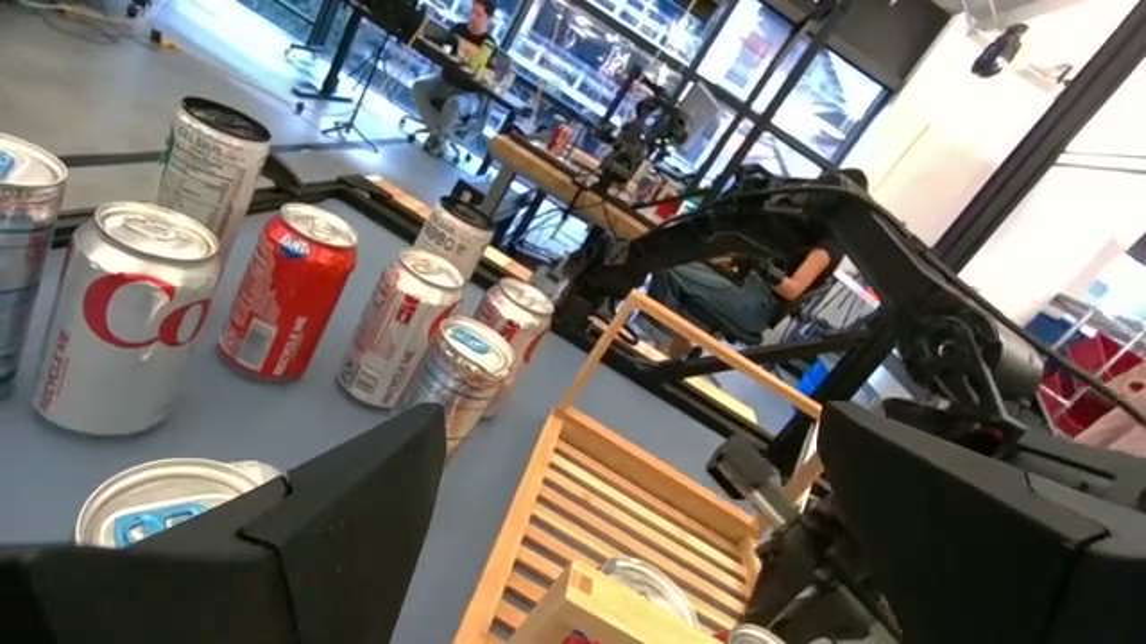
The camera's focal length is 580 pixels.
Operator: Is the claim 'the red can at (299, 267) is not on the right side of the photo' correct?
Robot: yes
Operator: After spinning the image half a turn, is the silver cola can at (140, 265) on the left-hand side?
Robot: no
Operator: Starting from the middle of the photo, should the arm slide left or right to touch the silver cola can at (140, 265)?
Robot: left
